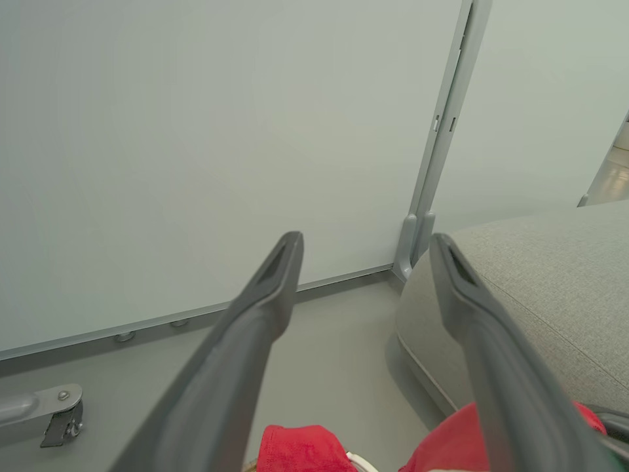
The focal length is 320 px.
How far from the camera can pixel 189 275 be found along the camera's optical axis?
2.134 feet

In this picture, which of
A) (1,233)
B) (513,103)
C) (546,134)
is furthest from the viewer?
(546,134)

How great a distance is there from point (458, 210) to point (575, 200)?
0.746 meters

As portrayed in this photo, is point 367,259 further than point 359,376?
Yes

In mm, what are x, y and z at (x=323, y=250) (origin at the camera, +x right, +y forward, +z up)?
(23, 766, -35)

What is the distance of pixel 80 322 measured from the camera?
60.5 cm

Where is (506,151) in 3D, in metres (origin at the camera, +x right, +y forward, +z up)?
(0.561, 0.868, 0.247)

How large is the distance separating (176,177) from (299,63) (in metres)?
0.275

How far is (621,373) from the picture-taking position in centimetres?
31.5

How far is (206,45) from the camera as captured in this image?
46.5 cm

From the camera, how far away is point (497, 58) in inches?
27.16

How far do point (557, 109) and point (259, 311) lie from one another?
116.3cm

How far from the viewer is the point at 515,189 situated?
98.7cm

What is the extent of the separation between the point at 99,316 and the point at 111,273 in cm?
9.6

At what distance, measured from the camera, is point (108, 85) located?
1.464ft

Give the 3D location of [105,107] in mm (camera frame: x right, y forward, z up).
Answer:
(-282, 458, 175)

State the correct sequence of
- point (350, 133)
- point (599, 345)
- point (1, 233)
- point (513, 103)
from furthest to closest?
point (513, 103) → point (350, 133) → point (1, 233) → point (599, 345)

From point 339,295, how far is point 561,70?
0.893 meters

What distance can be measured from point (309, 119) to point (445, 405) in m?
0.560

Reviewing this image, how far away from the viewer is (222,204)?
0.602m

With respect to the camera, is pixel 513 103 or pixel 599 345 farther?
pixel 513 103

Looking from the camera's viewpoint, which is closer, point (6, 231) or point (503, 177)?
point (6, 231)

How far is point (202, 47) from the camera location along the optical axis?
0.465 m
